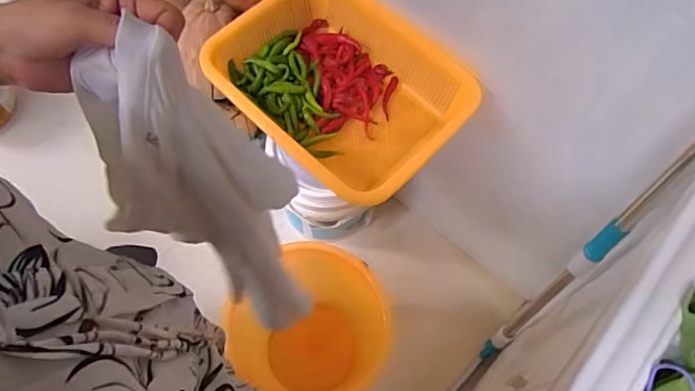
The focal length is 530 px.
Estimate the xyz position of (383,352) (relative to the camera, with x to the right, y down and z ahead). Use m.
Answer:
(0.069, 0.303, 1.038)

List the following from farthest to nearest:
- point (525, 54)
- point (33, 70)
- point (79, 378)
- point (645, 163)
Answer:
1. point (525, 54)
2. point (645, 163)
3. point (33, 70)
4. point (79, 378)

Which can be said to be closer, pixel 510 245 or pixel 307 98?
pixel 307 98

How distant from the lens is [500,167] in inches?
41.64

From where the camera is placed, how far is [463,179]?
3.897ft

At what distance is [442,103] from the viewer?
92.7 centimetres

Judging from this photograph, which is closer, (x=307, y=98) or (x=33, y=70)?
(x=33, y=70)

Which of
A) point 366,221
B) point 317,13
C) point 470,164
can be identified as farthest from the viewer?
point 366,221

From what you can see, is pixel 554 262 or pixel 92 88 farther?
pixel 554 262

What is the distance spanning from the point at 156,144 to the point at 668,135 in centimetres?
69.9

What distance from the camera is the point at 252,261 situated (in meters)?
0.596

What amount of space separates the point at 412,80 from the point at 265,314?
1.617 feet

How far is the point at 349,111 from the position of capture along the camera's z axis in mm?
942

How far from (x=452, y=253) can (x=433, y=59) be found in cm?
64.4

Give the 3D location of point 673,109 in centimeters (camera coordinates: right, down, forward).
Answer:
(44.7, -11.8, 73.1)

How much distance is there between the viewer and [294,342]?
132.5 centimetres

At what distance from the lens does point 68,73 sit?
33.4 cm

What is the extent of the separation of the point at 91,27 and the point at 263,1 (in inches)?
26.68

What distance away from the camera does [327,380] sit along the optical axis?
1.289 meters

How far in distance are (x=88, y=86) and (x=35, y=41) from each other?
0.146 ft

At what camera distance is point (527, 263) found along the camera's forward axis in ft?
4.008

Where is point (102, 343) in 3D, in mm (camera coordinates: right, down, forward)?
(-109, 66, 237)

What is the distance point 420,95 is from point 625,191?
1.226ft
